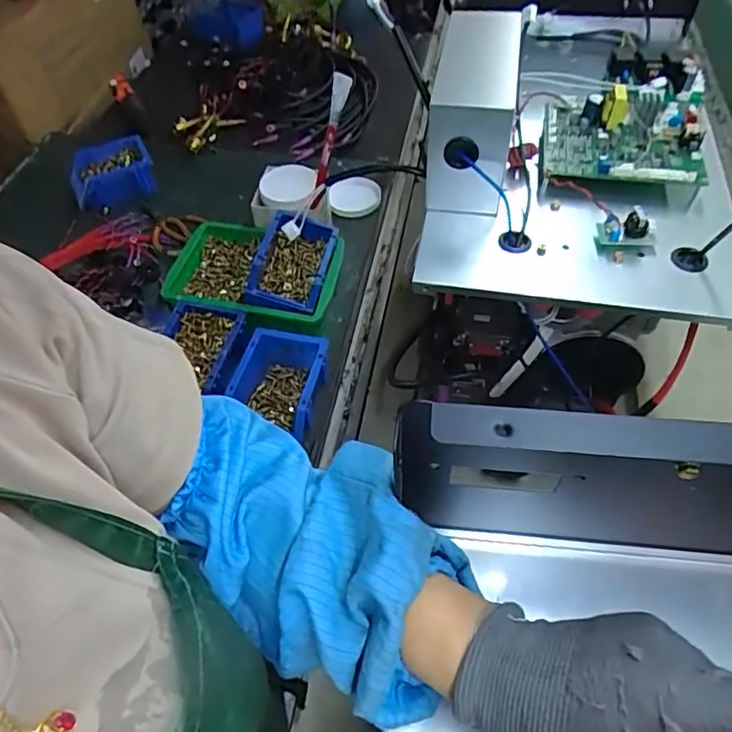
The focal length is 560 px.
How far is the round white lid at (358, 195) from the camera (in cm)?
106.4
